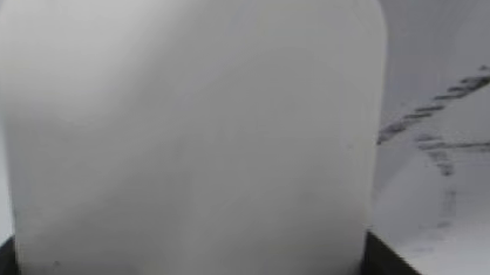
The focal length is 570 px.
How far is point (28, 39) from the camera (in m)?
0.087
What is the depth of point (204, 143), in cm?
9.2
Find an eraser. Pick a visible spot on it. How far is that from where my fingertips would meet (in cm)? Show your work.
Where the fingertips would meet: pixel (190, 266), depth ≈ 12.1 cm
Eraser: pixel (186, 155), depth ≈ 9.2 cm
Ahead = object depth − fingertip depth = 9.2 − 12.1 = -2.9 cm
Right of the fingertips ≈ 0.0 cm
Down from the fingertips ≈ -2.4 cm
Total distance = √(ahead² + right² + down²) = √((-2.9)² + 0.0² + (-2.4)²) = 3.8 cm
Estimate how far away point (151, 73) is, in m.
0.088
